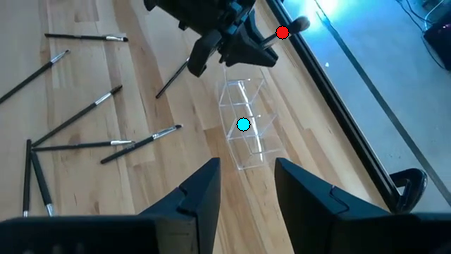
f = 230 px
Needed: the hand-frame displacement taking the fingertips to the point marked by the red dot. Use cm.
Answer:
Right: 5.7 centimeters, up: 6.8 centimeters, forward: 22.8 centimeters
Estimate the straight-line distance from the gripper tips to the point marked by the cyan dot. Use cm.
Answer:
31.2 centimeters
